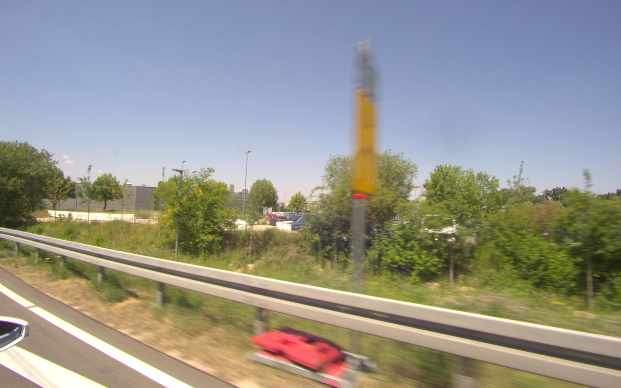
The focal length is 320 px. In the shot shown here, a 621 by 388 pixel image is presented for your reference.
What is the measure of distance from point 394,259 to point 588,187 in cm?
690

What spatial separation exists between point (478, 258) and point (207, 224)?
14.1 m

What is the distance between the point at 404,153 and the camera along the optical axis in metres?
31.5

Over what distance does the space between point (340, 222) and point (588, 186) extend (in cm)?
895

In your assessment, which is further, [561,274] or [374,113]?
[561,274]

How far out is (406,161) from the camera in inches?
1232

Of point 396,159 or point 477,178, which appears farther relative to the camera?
point 477,178

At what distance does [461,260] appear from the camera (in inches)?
524

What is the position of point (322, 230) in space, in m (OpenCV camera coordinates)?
(0.57, 1.45, 15.58)

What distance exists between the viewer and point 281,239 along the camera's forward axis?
17092mm

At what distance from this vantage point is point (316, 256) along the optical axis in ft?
51.1

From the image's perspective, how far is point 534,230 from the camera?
38.7 feet

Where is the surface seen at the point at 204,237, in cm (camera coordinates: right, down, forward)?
(-593, 203, 1779)

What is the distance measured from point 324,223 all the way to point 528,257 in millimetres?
8284

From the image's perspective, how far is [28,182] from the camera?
27.1m

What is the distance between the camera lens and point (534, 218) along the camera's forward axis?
1236 cm

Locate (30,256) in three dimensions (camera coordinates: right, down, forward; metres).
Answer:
(-7.28, 1.42, 8.25)

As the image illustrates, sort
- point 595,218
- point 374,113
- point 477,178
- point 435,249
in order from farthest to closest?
point 477,178 → point 435,249 → point 595,218 → point 374,113

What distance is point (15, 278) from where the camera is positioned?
6.42 m

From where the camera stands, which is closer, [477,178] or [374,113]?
[374,113]

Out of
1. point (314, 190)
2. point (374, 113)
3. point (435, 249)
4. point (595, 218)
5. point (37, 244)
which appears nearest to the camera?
point (374, 113)

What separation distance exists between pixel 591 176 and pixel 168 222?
20199mm

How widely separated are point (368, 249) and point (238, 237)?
25.3ft
